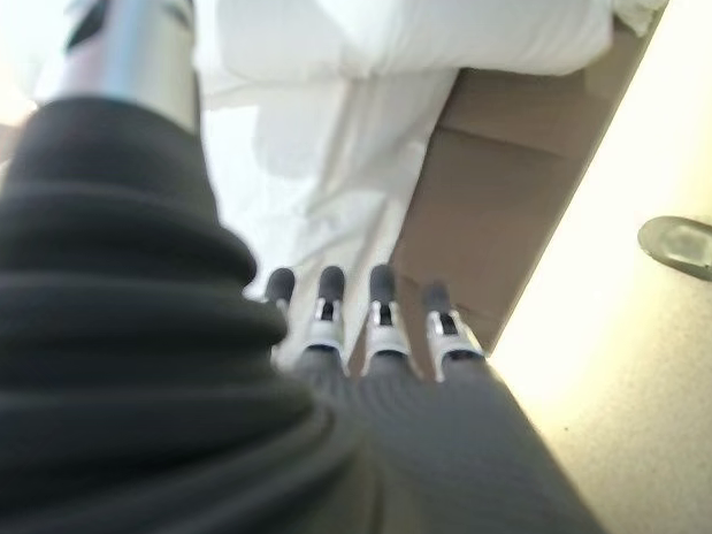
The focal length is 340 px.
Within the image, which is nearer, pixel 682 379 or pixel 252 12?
pixel 252 12

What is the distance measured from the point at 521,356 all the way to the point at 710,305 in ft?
0.77

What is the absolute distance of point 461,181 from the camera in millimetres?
448

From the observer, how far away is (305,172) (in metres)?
0.38

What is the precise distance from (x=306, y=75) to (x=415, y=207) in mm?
215

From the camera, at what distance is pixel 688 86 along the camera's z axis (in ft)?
1.52

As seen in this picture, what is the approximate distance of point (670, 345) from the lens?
0.48m

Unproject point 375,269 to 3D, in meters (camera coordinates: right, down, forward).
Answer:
(0.010, 0.001, 0.185)

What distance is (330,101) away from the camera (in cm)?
36.5

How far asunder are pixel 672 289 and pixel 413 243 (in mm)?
339

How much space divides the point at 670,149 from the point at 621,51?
18.3 centimetres

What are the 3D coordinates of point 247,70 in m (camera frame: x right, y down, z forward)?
(-0.118, -0.213, 0.365)

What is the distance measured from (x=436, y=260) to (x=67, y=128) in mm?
442

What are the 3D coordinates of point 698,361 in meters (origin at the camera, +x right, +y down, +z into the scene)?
(0.437, 0.122, 0.463)

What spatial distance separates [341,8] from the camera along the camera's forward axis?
11.30 inches

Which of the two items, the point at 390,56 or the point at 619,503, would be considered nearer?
the point at 390,56

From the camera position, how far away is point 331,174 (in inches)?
15.22

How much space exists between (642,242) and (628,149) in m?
0.13

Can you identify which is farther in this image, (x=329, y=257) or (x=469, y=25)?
(x=329, y=257)

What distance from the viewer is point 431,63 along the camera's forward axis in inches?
13.18

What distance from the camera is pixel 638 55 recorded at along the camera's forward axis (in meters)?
0.37
